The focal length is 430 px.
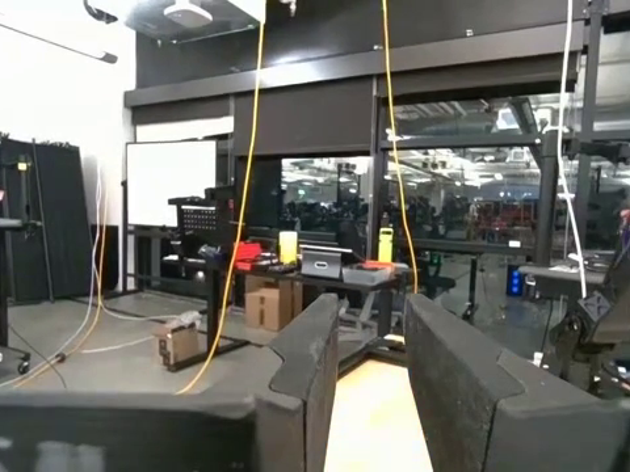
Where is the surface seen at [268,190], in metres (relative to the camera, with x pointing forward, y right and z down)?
(3.559, -0.384, -0.376)

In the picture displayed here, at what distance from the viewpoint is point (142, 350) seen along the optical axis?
3139 millimetres

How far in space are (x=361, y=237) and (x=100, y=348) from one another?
2.05 m

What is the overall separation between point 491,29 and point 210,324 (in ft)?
8.67

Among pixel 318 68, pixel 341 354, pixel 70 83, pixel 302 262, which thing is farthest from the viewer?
pixel 70 83

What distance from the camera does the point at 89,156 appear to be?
395.1 cm

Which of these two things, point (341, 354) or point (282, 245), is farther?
point (282, 245)

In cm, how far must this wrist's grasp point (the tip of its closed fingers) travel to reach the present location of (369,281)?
218.7

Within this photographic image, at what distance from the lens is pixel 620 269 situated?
577 millimetres

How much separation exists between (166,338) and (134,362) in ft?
0.81

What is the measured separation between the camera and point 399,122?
3120 millimetres

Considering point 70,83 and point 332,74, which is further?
point 70,83

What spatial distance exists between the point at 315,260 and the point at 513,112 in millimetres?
1687

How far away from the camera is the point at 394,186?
10.371 ft

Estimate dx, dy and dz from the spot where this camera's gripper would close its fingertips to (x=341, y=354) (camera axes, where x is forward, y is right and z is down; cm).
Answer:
(73.7, 4.0, 21.8)

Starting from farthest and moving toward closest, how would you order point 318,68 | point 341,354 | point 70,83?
1. point 70,83
2. point 318,68
3. point 341,354

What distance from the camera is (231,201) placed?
2658 mm

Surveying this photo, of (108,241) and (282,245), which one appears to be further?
(108,241)

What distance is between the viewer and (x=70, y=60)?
380.6 cm

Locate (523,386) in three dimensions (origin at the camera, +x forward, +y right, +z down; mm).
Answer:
(59, 30, 22)

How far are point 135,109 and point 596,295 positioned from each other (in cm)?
417.3

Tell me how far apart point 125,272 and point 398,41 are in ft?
10.47

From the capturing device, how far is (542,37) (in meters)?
2.29

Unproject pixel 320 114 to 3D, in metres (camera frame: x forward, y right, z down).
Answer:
(3.089, 0.045, -0.880)

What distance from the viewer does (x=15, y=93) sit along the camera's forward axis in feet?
11.84

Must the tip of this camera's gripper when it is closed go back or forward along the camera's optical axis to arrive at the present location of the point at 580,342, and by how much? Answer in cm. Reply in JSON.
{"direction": "forward", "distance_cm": 51.3}

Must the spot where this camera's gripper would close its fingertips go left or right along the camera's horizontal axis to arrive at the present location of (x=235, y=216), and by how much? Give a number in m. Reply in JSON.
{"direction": "left", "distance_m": 0.515}
